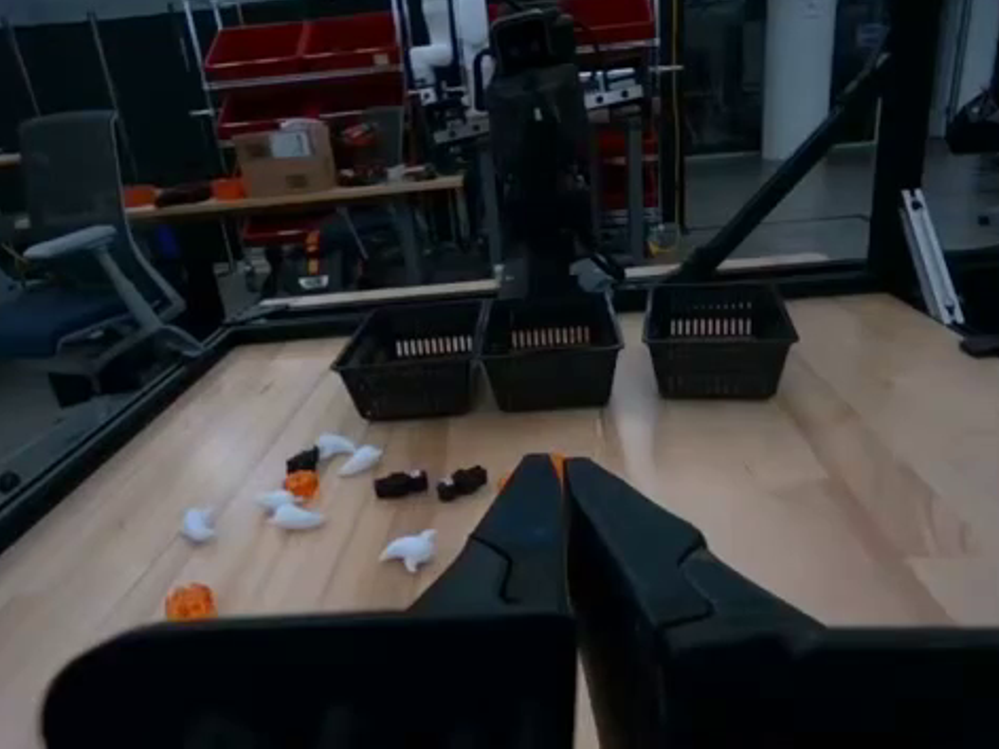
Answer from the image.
finger alignment to the orange pumpkin at (191, 604) - left by 7.3 in, down by 7.0 in
TCP correction for the white ghost at (411, 549) - left by 3.0 in, down by 6.6 in
